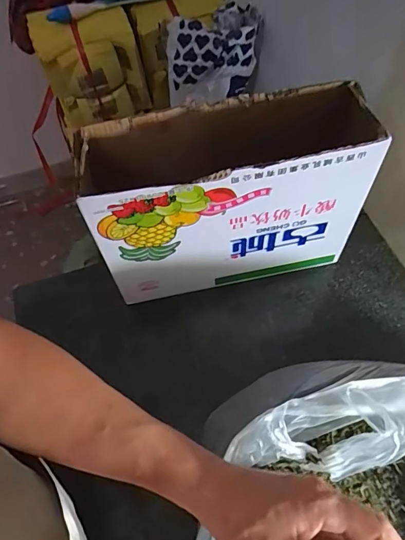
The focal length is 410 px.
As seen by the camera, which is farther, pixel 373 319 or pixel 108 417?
pixel 373 319

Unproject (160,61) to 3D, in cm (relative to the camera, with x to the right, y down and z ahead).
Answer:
(-11.2, -55.1, 109.0)

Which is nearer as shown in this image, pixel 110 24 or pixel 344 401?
pixel 344 401

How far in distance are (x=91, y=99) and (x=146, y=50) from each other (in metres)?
0.193

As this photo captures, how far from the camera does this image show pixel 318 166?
45.5 cm

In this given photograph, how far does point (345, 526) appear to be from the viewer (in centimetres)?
27.0

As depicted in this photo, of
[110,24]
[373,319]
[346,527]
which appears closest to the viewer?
[346,527]

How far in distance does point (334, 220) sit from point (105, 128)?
0.321 meters

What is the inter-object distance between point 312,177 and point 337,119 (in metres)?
0.117

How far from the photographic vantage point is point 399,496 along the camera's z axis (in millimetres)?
400

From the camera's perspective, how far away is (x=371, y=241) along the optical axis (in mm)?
691

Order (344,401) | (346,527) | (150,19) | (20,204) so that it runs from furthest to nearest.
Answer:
(20,204) > (150,19) > (344,401) > (346,527)

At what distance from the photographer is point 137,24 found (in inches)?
41.38

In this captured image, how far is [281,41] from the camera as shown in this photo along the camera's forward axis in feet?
3.112

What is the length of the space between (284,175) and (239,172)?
5.7 centimetres

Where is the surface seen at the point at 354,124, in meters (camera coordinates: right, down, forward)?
(0.199, -0.190, 0.539)

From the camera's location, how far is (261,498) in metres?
0.278

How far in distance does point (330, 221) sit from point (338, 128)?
0.122 meters

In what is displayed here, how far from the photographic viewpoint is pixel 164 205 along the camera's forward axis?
45.7 cm

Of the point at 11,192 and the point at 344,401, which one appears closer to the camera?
the point at 344,401

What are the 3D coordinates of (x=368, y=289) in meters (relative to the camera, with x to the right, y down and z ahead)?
(0.257, 0.030, 0.638)

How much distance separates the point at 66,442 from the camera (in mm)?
297

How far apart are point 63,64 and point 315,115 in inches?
28.26
